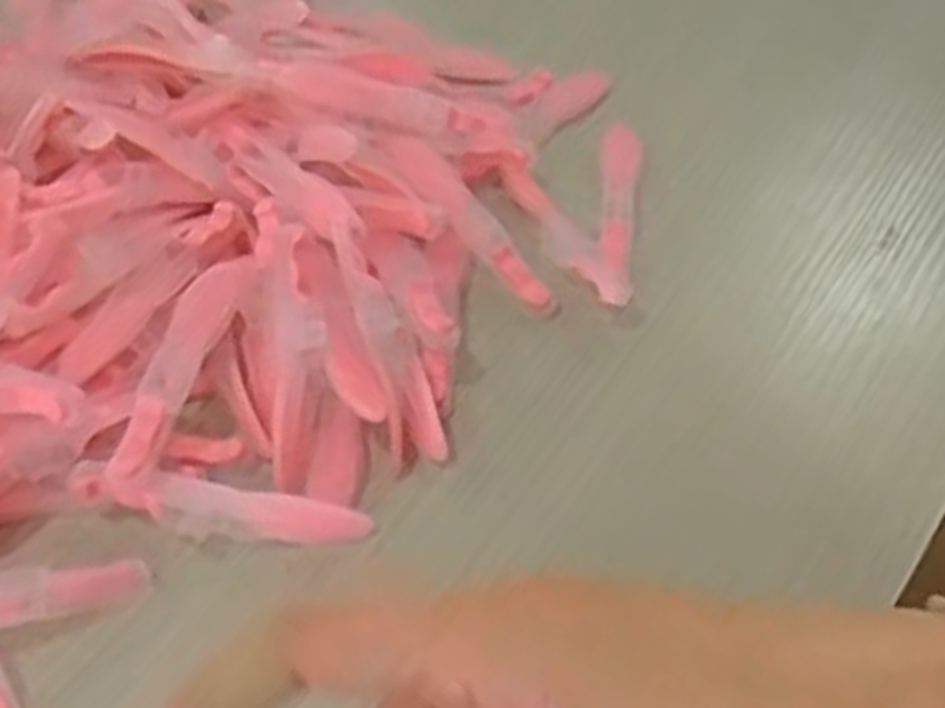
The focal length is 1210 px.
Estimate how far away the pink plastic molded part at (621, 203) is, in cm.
40.6
